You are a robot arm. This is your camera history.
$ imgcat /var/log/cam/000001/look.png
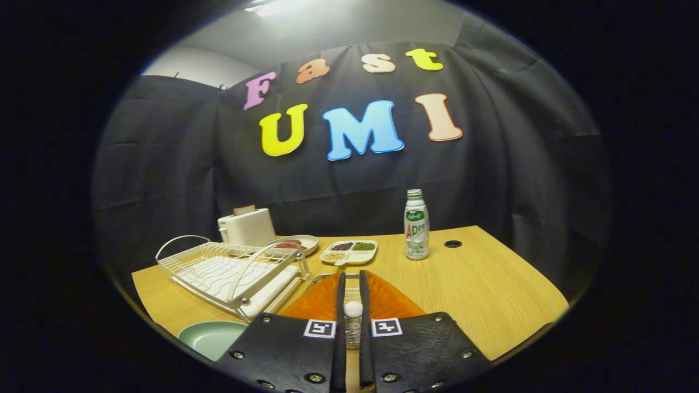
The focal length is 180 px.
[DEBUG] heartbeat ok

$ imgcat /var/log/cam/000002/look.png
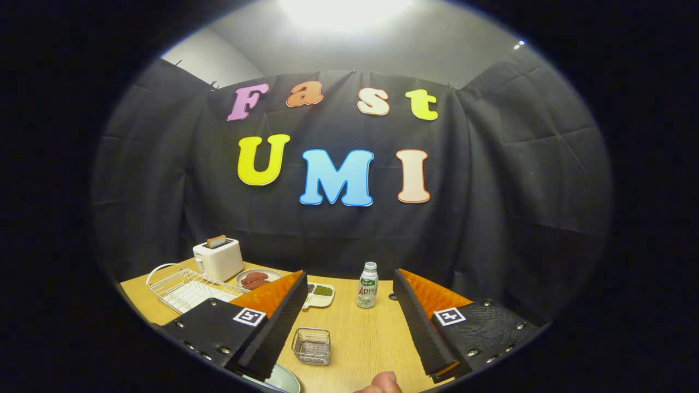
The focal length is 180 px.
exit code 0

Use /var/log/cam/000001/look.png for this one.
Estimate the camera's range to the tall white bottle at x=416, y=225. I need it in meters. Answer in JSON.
{"result_m": 0.400}

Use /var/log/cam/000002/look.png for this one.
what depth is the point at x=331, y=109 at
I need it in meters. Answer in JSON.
{"result_m": 0.802}

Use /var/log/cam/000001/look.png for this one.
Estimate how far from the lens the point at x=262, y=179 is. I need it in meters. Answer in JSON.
{"result_m": 0.839}

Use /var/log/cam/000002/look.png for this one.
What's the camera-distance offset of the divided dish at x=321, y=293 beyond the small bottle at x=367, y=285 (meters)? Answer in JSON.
{"result_m": 0.074}

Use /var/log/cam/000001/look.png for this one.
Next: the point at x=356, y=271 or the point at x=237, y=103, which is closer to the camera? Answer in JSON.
{"result": "point at x=356, y=271"}

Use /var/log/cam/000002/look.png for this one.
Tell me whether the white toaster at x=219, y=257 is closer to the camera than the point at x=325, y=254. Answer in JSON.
{"result": true}

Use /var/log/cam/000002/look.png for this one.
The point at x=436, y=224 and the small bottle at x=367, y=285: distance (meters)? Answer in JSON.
{"result_m": 0.516}

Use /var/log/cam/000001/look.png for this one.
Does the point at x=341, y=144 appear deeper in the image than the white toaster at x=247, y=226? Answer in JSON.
{"result": true}

